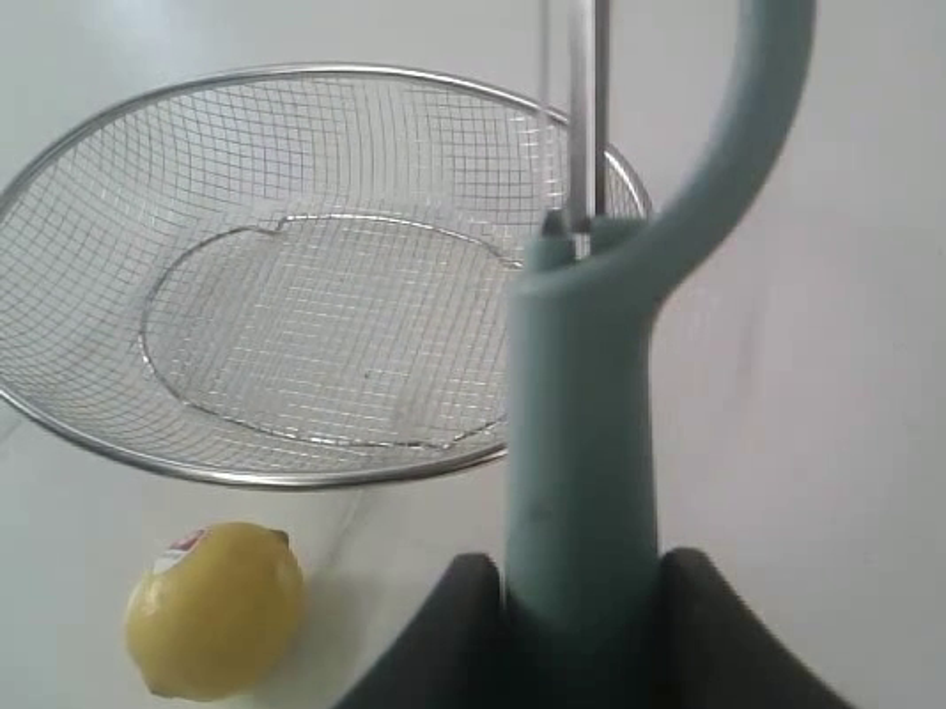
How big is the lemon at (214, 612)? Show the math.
Physical span ≈ 6.0 cm
Endpoints: (214, 527), (214, 699)
Span in the image = 699 - 527 = 172 px
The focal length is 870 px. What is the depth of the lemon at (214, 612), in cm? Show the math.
Distance from the camera = focal length × physical span / span in the image = 870 × 6.0 / 172 = 30.3 cm
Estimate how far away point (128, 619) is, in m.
0.308
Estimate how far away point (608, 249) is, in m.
0.107
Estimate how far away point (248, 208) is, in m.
0.474
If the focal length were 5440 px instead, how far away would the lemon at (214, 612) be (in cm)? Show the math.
Distance from the camera = focal length × physical span / span in the image = 5440 × 6.0 / 172 = 189.8 cm
